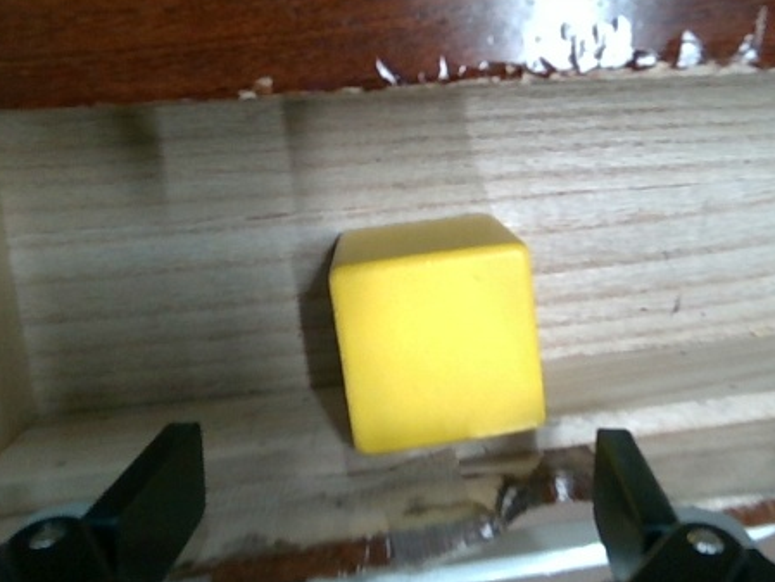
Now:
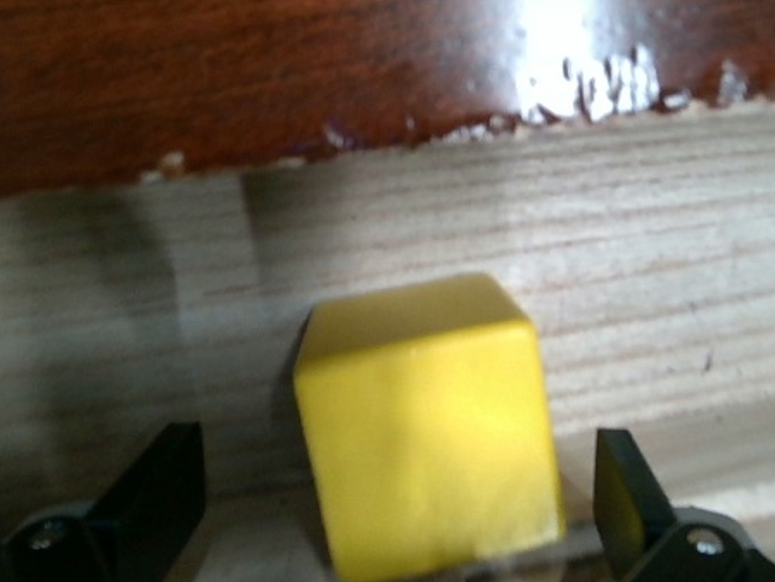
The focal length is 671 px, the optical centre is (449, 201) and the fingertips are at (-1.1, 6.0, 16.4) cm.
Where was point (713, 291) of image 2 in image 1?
[685, 243]
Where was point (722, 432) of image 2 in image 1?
[684, 362]
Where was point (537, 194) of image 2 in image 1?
[537, 149]
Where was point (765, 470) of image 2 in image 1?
[715, 389]
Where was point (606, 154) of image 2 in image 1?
[598, 118]
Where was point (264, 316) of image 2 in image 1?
[297, 241]
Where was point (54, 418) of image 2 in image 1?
[115, 317]
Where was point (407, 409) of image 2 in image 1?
[421, 311]
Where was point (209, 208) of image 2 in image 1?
[256, 144]
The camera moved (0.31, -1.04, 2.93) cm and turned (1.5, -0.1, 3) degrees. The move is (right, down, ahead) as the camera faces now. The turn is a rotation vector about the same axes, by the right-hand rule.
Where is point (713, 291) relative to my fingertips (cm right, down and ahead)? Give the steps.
Same point in image 1: (685, 243)
Lens distortion: small
With the camera's turn undone = (685, 243) rotated by (-1.5, 0.1, -3) degrees = (689, 248)
Disparity in y = 248 - 291 = -43 px
Pixels from centre = 248 - 201 = 47 px
Depth = (focal length * move down - pixels from centre * move ahead) / disparity = (671 * (-1.04) - 47 * 2.93) / (-43) = (-697.84 - 137.71) / (-43) = -835.55 / (-43) = 19.4 cm
Right of the camera = (x - centre x) * depth / focal length = (713 - 449) * 19.4 / 671 = 7.6 cm
Down from the camera = (y - centre y) * depth / focal length = (291 - 201) * 19.4 / 671 = 2.6 cm
From the fingertips = (right, down, depth) - fingertips = (7.6, 2.6, 19.4) - (-1.1, 6.0, 16.4) = (8.7, -3.4, 3.0) cm
Between the fingers? no
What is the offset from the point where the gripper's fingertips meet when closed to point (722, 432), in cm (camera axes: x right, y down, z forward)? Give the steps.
Same point in image 1: (684, 362)
Lens distortion: small
With the camera's turn undone = (684, 362) rotated by (-1.5, 0.1, -3) degrees = (695, 368)
Disparity in y = 368 - 432 = -64 px
Pixels from centre = 368 - 201 = 167 px
Depth = (focal length * move down - pixels from centre * move ahead) / disparity = (671 * (-1.04) - 167 * 2.93) / (-64) = (-697.84 - 489.31) / (-64) = -1187.15 / (-64) = 18.5 cm
Right of the camera = (x - centre x) * depth / focal length = (722 - 449) * 18.5 / 671 = 7.5 cm
Down from the camera = (y - centre y) * depth / focal length = (432 - 201) * 18.5 / 671 = 6.4 cm
From the fingertips = (right, down, depth) - fingertips = (7.5, 6.4, 18.5) - (-1.1, 6.0, 16.4) = (8.6, 0.4, 2.1) cm
Between the fingers? no
